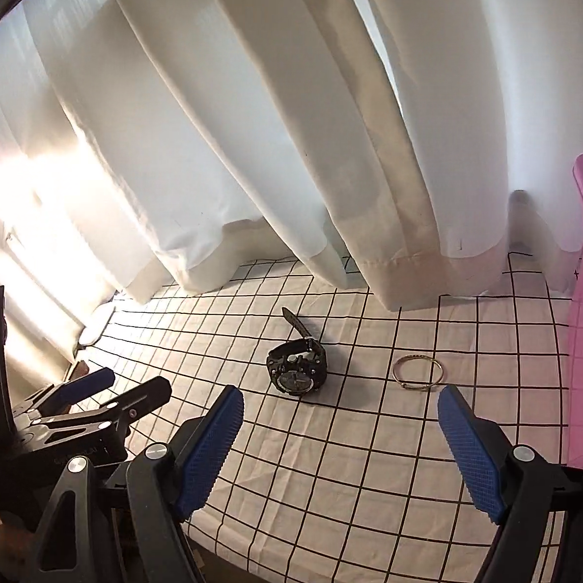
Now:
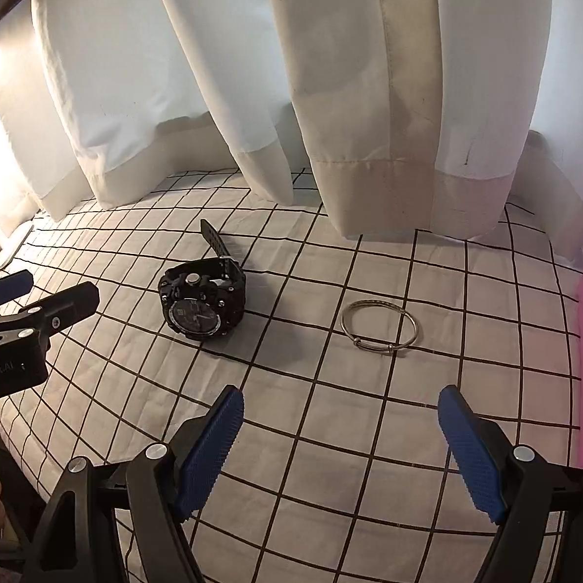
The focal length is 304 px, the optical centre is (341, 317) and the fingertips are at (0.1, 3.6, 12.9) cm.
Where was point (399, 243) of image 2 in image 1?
[427, 309]
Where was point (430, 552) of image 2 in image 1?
[459, 518]
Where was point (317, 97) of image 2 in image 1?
[349, 220]
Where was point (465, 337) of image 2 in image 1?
[477, 371]
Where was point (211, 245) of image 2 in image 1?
[294, 326]
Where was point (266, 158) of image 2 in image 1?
[322, 257]
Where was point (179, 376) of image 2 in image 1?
[286, 421]
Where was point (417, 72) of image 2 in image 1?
[412, 197]
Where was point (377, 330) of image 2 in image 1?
[417, 375]
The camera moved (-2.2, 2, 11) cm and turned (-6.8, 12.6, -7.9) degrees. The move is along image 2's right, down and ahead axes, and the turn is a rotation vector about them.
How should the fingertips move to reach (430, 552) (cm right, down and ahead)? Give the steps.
In image 1: (459, 518)
Lens distortion: significant, but it mostly cancels in the depth
With the camera's turn undone = (459, 518) rotated by (6.8, -12.6, 7.9) degrees = (359, 470)
Parallax in y = 470 - 552 = -82 px
Pixels from centre = 470 - 317 = 153 px
Depth = (focal length * move down - pixels from centre * move ahead) / parallax = (304 * 2 - 153 * 11) / (-82) = (608 - 1683) / (-82) = -1075 / (-82) = 13.1 cm
Right of the camera: about 5.1 cm
Down from the camera: about 13.6 cm
From the fingertips = (right, down, depth) - fingertips = (5.1, 13.6, 13.1) - (0.1, 3.6, 12.9) = (5.0, 10.0, 0.2) cm
Between the fingers? no
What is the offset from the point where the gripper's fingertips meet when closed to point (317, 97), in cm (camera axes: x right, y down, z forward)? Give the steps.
In image 1: (349, 220)
Lens distortion: too large to triangulate
Estimated depth: about 17.2 cm
Right of the camera: about -1.7 cm
Down from the camera: about -15.5 cm
From the fingertips = (right, down, depth) - fingertips = (-1.7, -15.5, 17.2) - (0.1, 3.6, 12.9) = (-1.8, -19.1, 4.3) cm
Between the fingers? no
